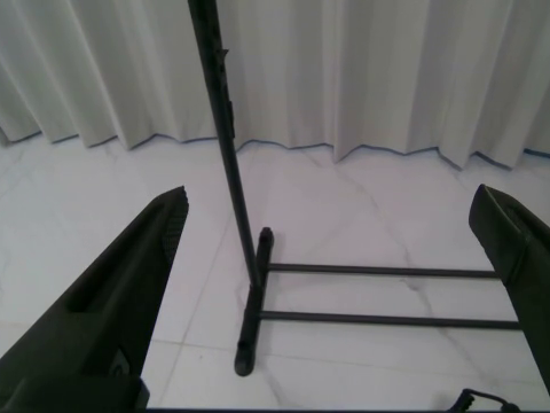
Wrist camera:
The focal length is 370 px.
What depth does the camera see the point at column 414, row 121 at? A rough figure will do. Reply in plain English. The distance from the camera to the point at column 414, row 121 is 4 feet.
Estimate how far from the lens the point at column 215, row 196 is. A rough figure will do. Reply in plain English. The estimated depth of the point at column 215, row 196 from the camera is 4 feet.
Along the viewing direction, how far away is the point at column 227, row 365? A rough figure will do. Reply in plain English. From where the picture was taken, the point at column 227, row 365 is about 3 feet away.
